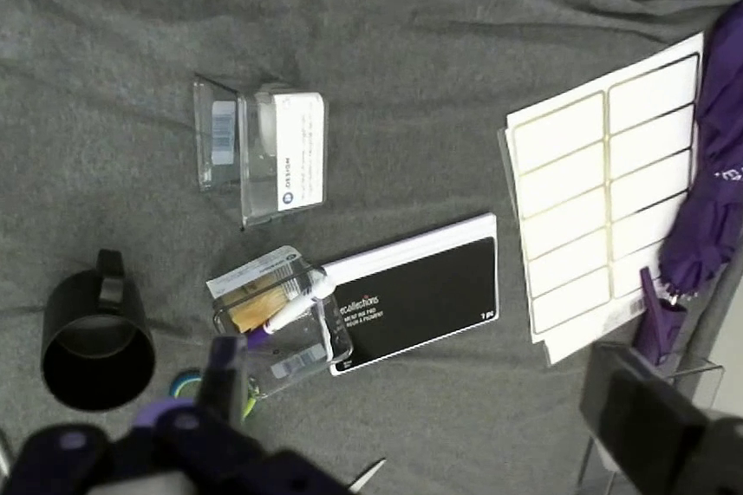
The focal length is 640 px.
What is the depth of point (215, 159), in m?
0.547
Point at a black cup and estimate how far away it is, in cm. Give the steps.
Location: (97, 344)
Opposite edges: (75, 275), (110, 408)
Span in pixels = sqrt((110 - 75)^2 + (408 - 275)^2) = 138 px
True span ≈ 11.6 cm
Distance = focal length * true span / span in pixels = 640 * 11.6 / 138 = 53.8 cm
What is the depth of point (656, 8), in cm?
59.1
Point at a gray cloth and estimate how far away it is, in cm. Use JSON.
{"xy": [28, 71], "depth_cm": 47.7}
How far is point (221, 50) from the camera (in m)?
0.507
